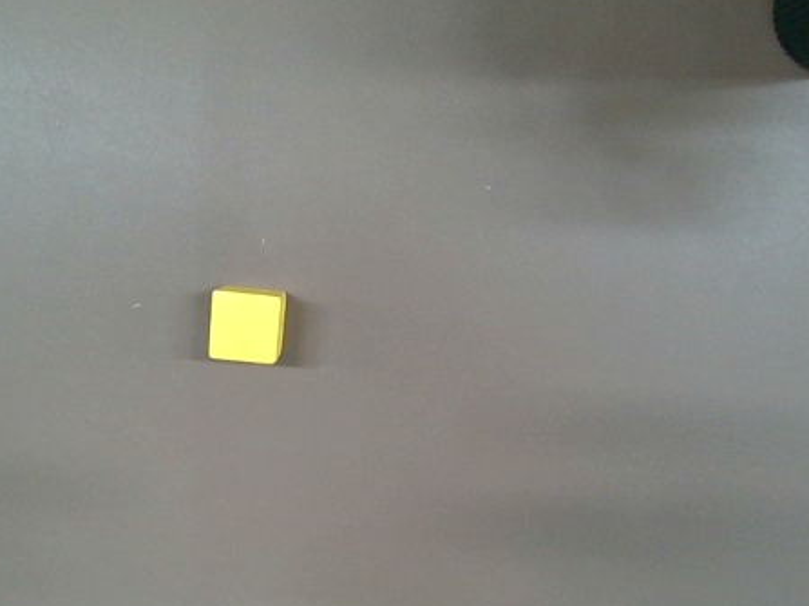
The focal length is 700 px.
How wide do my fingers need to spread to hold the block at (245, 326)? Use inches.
2.2 inches or so.
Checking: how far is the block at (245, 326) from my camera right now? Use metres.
The camera is 0.502 metres from the block at (245, 326).
